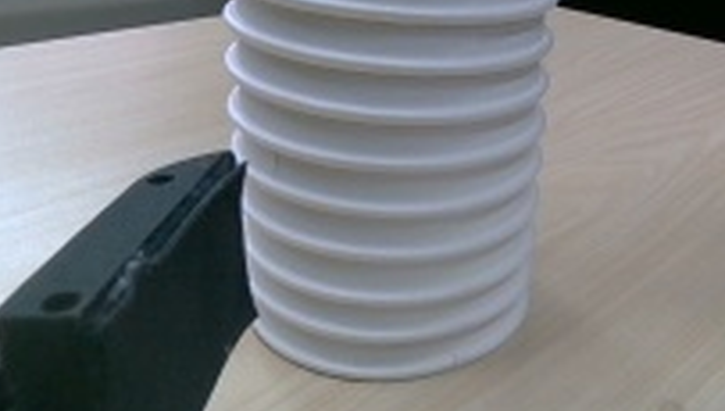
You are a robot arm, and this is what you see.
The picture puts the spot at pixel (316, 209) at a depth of 7.5in.
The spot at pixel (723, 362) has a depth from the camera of 8.3in.
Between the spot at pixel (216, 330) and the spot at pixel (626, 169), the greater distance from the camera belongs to the spot at pixel (626, 169).
